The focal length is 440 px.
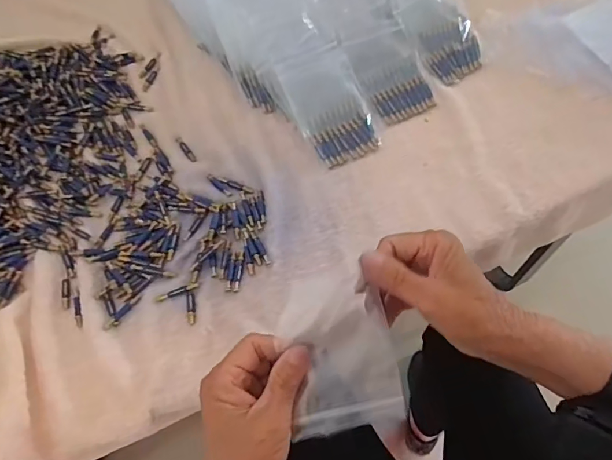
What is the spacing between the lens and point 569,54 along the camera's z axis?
0.480m

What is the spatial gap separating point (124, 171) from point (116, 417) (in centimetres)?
25.2

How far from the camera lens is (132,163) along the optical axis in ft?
1.626

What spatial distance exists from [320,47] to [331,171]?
0.139m

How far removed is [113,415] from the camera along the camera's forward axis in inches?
14.57

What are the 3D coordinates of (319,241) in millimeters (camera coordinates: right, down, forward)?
(14, 12, 425)

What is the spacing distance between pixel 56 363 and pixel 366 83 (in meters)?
0.407

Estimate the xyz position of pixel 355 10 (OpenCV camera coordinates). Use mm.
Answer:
(58, -244, 505)

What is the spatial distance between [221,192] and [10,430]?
264 mm

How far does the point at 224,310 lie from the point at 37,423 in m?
0.171

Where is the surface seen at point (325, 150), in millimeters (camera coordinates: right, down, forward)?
(22, -81, 464)

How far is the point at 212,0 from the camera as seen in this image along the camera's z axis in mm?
501

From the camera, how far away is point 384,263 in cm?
28.7

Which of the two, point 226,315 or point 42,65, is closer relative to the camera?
point 226,315

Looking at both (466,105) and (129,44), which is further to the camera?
(129,44)

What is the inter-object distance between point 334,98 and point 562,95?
244 millimetres

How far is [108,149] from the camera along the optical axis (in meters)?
0.507

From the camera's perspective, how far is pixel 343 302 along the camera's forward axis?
12.08 inches

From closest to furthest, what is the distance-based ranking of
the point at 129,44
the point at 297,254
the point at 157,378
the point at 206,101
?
the point at 157,378
the point at 297,254
the point at 206,101
the point at 129,44

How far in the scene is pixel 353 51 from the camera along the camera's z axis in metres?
0.495

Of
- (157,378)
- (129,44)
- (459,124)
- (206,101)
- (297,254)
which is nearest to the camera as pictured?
(157,378)

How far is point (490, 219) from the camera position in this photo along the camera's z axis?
0.410m

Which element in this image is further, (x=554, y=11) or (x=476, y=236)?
(x=554, y=11)
